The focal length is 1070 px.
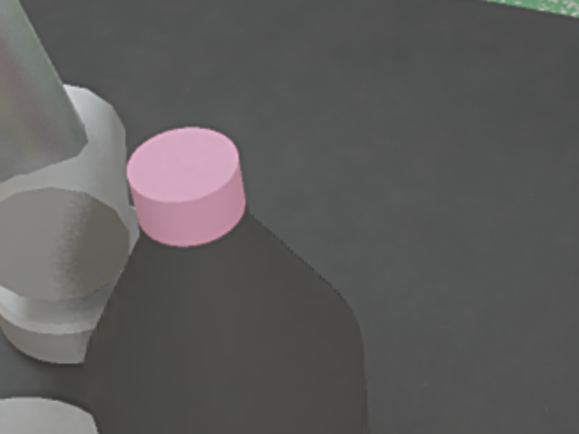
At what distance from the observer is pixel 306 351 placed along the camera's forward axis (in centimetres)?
30.9

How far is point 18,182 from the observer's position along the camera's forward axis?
0.556 meters

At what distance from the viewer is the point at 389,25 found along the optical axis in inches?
34.07

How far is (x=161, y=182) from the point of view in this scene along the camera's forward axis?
27.8 centimetres

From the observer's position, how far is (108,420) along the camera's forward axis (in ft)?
1.038

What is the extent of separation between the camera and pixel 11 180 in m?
0.560

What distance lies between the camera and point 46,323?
0.617 metres

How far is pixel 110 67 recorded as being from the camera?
86.0cm

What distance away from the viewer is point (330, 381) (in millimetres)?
315
